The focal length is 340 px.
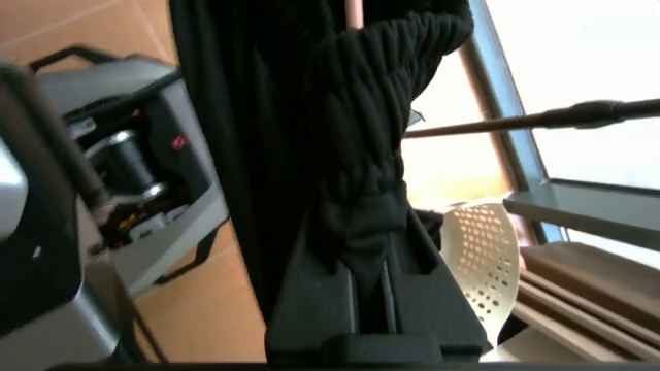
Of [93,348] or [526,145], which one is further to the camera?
[526,145]

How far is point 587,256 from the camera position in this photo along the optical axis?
3.427ft

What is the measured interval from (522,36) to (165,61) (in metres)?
1.17

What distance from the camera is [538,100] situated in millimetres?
1213

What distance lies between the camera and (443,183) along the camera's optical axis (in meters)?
1.21

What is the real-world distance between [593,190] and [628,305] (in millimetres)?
362

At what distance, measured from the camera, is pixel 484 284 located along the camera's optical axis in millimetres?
1106

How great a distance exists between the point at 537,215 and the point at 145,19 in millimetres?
1395

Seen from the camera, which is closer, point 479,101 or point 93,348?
point 93,348

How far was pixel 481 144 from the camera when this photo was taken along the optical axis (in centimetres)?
120.6

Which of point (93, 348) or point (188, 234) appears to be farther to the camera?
point (188, 234)

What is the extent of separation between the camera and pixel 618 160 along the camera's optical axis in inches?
41.14

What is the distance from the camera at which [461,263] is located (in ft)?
3.76

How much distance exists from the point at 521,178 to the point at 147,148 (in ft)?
4.15

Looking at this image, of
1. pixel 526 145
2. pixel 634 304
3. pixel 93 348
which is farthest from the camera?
pixel 526 145

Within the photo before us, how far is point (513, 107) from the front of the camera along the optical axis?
3.900 ft

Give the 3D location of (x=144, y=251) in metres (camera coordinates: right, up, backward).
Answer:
(-0.510, -0.189, -0.913)

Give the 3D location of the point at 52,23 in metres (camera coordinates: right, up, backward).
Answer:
(-0.770, 0.447, -0.913)

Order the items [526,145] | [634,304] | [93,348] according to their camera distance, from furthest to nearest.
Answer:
1. [526,145]
2. [634,304]
3. [93,348]

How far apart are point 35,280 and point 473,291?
1171 millimetres

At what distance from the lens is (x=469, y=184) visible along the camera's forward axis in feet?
4.03

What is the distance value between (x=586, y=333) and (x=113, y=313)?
1.20 metres

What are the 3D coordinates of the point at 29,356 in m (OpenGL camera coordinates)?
(-0.226, -0.130, -0.246)
